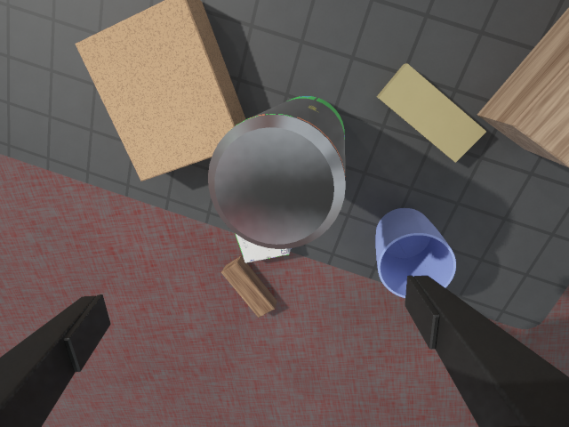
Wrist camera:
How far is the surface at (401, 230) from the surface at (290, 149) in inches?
4.9

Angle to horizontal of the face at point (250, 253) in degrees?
0

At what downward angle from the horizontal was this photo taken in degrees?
68

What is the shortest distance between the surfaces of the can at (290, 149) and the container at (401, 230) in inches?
2.1

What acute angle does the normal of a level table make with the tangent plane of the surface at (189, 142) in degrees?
90

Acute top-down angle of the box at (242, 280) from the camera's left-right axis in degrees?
54

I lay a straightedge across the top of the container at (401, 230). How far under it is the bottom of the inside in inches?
1.9

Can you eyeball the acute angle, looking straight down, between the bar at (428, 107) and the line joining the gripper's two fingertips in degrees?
40

